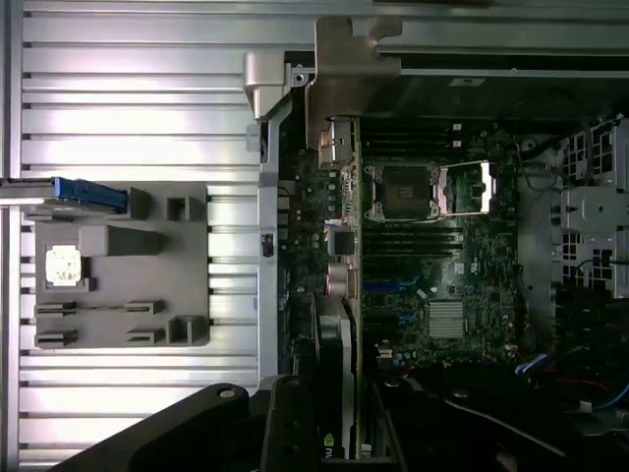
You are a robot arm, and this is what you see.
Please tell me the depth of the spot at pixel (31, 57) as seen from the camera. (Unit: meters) Approximately 0.499 m
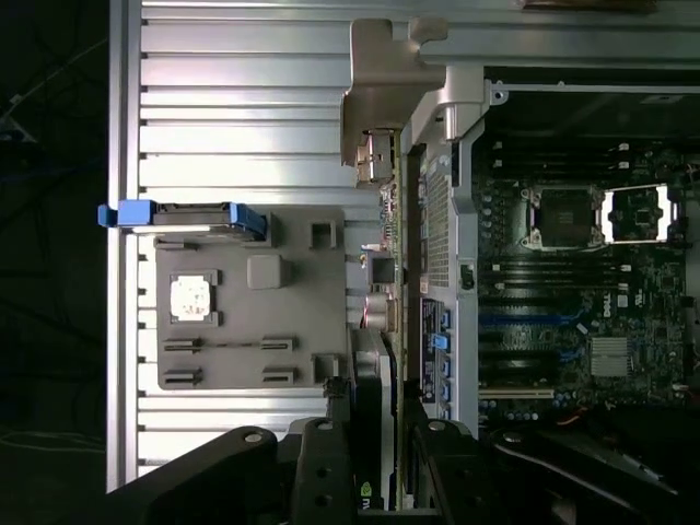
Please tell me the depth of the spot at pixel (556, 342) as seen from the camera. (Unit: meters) Approximately 0.488 m
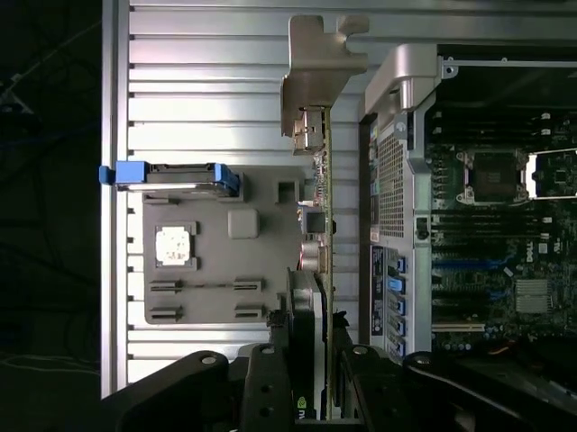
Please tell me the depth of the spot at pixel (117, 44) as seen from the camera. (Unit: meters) Approximately 0.485 m
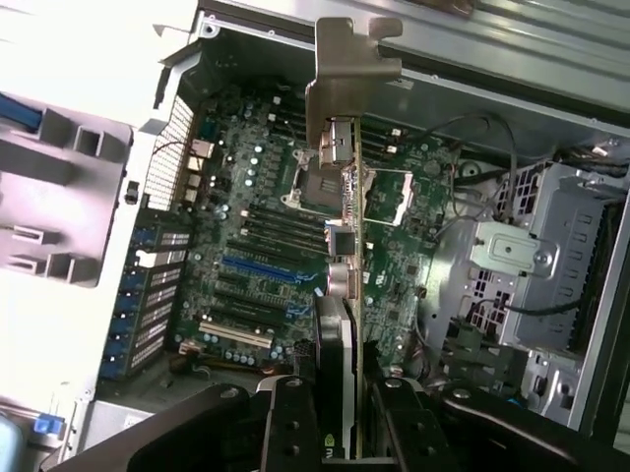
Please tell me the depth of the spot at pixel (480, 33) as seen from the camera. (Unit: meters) Approximately 0.488 m
